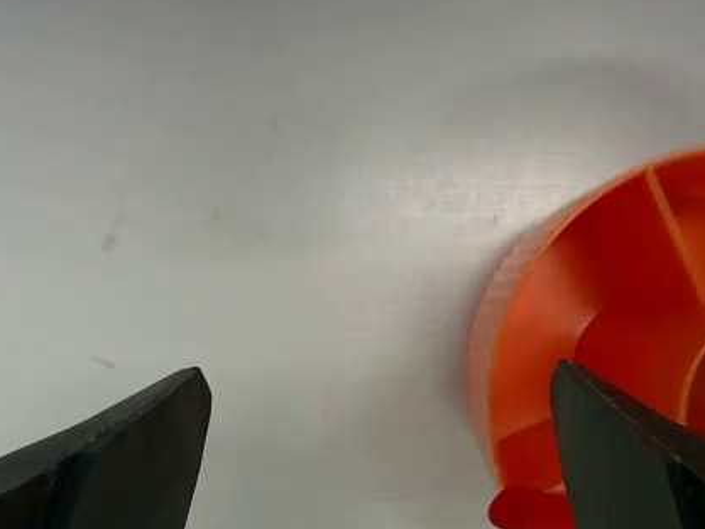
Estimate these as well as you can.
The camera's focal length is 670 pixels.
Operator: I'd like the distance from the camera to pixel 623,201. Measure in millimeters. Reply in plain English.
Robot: From where the picture was taken, pixel 623,201 is about 196 millimeters away.
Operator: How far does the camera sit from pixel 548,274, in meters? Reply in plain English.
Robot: From the viewpoint of this photo, pixel 548,274 is 0.248 meters away.
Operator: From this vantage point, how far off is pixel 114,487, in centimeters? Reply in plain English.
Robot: From where the picture was taken, pixel 114,487 is about 10.2 centimeters away.
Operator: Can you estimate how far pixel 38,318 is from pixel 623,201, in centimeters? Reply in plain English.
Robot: Measured point to point, pixel 623,201 and pixel 38,318 are 23.4 centimeters apart.
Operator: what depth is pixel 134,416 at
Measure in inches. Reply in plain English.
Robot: The camera sees pixel 134,416 at a depth of 4.4 inches.
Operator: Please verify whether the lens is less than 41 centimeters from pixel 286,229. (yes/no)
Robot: Yes.
